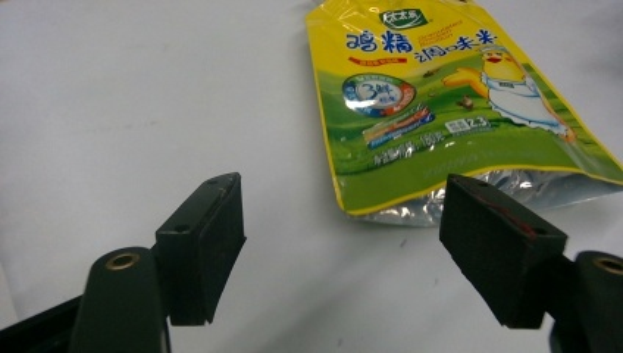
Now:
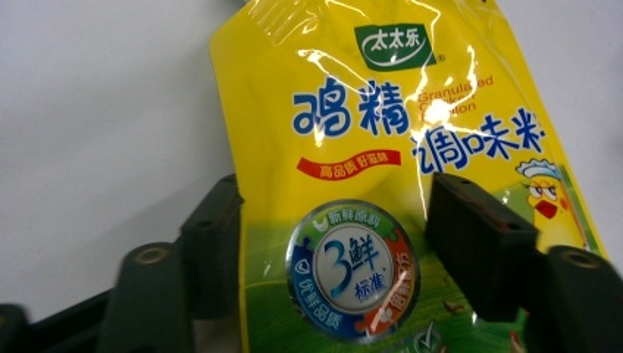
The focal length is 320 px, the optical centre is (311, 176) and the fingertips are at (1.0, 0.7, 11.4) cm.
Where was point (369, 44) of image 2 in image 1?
[387, 19]
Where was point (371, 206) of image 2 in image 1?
[388, 76]
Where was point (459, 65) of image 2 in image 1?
[441, 21]
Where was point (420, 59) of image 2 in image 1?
[419, 23]
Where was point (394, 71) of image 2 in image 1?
[403, 29]
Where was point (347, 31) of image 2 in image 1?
[373, 14]
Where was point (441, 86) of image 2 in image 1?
[432, 31]
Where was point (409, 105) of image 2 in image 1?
[412, 41]
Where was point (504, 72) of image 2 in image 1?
[468, 18]
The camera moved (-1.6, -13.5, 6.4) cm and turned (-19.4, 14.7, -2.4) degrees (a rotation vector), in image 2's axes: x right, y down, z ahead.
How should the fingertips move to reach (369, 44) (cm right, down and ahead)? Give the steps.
Match in image 1: (387, 19)
Lens distortion: small
Without the rotation = (387, 19) rotated by (19.4, -14.7, 2.4) degrees = (322, -137)
Parallax in y = -137 - 44 = -181 px
Pixels from centre = -137 - 176 = -313 px
Depth = (focal length * move down - pixels from centre * move ahead) / parallax = (320 * (-13.5) - (-313) * 6.4) / (-181) = (-4320 - (-2003.2)) / (-181) = -2316.8 / (-181) = 12.8 cm
Right of the camera = (x - centre x) * depth / focal length = (369 - 311) * 12.8 / 320 = 2.3 cm
Down from the camera = (y - centre y) * depth / focal length = (44 - 176) * 12.8 / 320 = -5.3 cm
From the fingertips = (right, down, depth) - fingertips = (2.3, -5.3, 12.8) - (1.0, 0.7, 11.4) = (1.3, -6.0, 1.4) cm
Between the fingers? no
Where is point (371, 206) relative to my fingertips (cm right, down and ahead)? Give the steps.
Match in image 1: (388, 76)
Lens distortion: small
Without the rotation = (388, 76) rotated by (19.4, -14.7, 2.4) degrees = (317, -55)
Parallax in y = -55 - 206 = -261 px
Pixels from centre = -55 - 176 = -231 px
Depth = (focal length * move down - pixels from centre * move ahead) / parallax = (320 * (-13.5) - (-231) * 6.4) / (-261) = (-4320 - (-1478.4)) / (-261) = -2841.6 / (-261) = 10.9 cm
Right of the camera = (x - centre x) * depth / focal length = (371 - 311) * 10.9 / 320 = 2.0 cm
Down from the camera = (y - centre y) * depth / focal length = (206 - 176) * 10.9 / 320 = 1.0 cm
From the fingertips = (right, down, depth) - fingertips = (2.0, 1.0, 10.9) - (1.0, 0.7, 11.4) = (1.0, 0.3, -0.5) cm
Between the fingers? yes
